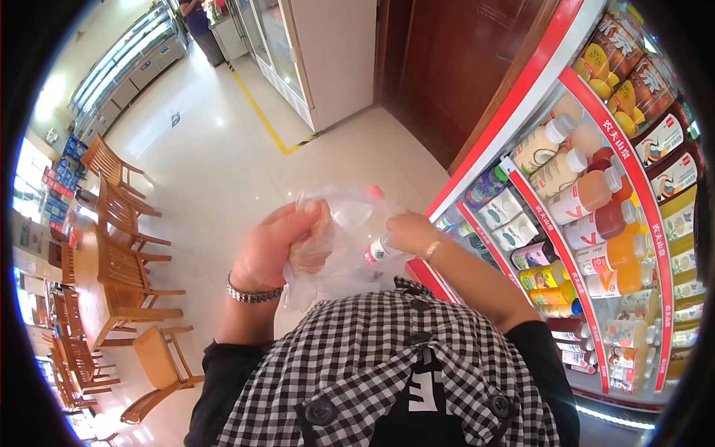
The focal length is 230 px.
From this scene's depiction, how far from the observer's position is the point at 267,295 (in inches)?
9.26

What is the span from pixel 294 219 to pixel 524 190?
431 millimetres

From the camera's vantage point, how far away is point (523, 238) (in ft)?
1.579

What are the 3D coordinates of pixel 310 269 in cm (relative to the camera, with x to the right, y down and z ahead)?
(-5.6, 4.1, 23.5)

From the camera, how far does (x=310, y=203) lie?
199mm

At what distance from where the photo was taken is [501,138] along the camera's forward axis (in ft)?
1.125

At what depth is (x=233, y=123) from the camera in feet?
5.942

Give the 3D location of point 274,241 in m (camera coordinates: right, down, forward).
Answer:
(-0.079, 0.010, 0.192)

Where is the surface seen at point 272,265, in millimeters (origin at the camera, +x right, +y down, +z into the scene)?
(-87, 34, 206)

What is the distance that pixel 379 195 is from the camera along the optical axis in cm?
42.0

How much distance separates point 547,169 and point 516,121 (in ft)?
0.347

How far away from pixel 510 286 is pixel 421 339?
0.213 m

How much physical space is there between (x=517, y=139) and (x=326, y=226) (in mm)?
458

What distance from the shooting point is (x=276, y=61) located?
1.250 meters

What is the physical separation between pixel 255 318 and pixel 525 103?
48.9cm

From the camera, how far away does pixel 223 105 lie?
192.3 cm

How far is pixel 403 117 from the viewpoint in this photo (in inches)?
63.78
